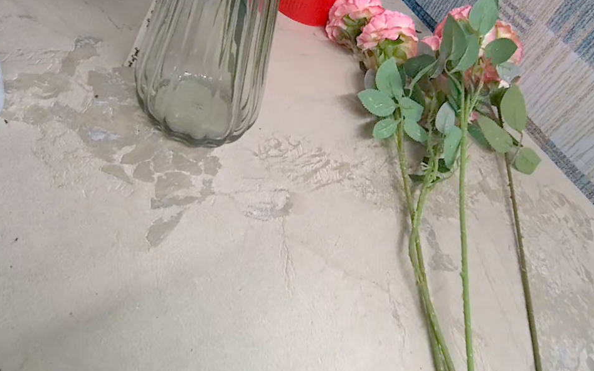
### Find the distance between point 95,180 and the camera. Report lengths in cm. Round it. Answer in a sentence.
The z-distance from the camera to point 95,180 is 31 cm.

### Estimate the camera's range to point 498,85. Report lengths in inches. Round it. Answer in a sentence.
Point 498,85 lies at roughly 20 in from the camera.

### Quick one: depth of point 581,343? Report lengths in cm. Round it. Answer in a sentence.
Relative to the camera, point 581,343 sits at a depth of 38 cm.

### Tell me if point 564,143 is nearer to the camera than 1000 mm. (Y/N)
Y

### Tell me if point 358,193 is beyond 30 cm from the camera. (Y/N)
Y

